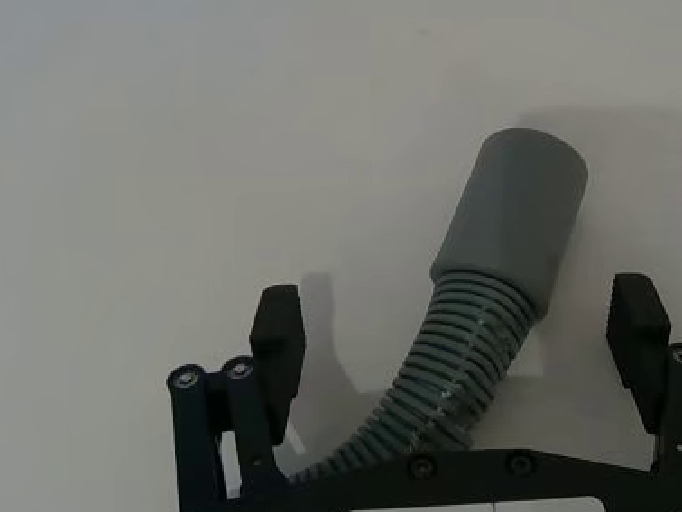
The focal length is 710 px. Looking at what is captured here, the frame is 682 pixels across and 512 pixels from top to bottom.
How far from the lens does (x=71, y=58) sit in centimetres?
25.4

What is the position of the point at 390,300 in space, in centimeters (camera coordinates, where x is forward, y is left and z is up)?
(19.0, -1.3, -1.2)

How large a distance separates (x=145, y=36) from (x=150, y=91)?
0.02 metres

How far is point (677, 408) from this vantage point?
13.5cm

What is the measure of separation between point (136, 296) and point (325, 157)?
0.07 m

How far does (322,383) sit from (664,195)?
0.10 metres

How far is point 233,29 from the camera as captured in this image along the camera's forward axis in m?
0.24

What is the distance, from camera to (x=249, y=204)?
213 millimetres

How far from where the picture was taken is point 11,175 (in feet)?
0.80

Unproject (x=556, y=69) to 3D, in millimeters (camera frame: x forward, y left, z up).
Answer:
(200, -63, 55)

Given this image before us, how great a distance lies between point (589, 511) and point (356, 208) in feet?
0.37

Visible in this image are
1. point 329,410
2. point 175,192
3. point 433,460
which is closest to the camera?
point 433,460

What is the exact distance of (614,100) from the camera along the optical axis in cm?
19.2

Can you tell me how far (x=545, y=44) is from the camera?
0.670ft

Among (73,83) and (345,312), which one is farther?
(73,83)

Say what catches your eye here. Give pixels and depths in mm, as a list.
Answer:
- long pipe (511, 213): 156 mm

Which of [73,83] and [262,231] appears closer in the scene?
[262,231]

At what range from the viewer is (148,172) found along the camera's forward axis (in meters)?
0.23
